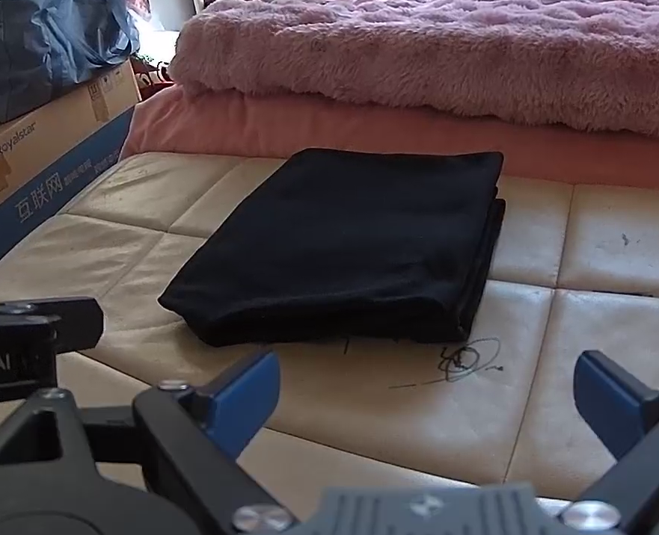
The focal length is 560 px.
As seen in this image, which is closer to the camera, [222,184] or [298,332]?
[298,332]

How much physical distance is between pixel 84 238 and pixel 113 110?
2.931ft

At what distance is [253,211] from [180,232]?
11.0 cm

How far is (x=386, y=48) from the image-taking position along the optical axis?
0.60 metres

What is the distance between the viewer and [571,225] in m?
0.44

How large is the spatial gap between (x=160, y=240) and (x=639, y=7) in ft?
2.45

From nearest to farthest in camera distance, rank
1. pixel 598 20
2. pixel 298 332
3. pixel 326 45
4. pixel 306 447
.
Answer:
pixel 306 447 < pixel 298 332 < pixel 598 20 < pixel 326 45

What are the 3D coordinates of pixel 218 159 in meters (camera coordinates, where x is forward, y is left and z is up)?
(0.679, 0.141, 0.132)

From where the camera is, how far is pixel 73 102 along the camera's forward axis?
124.5cm

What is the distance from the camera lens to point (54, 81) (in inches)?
46.39

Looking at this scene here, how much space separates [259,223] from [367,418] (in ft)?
0.68

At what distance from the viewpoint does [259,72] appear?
68.8cm

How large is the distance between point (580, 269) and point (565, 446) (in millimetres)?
159

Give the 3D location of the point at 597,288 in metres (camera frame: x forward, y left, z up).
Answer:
(0.376, -0.195, -0.018)

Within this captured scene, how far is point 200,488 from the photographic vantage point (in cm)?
6.7

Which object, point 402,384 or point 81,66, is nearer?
point 402,384

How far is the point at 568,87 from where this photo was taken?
51.3 cm

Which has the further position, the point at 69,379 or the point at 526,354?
the point at 69,379

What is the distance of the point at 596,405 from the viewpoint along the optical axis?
0.12 meters

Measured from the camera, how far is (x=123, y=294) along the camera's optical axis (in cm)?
49.7

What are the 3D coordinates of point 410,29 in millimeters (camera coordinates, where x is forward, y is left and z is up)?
(595, -86, 273)

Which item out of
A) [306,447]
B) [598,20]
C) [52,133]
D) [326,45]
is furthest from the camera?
[52,133]

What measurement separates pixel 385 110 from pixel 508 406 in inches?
15.99
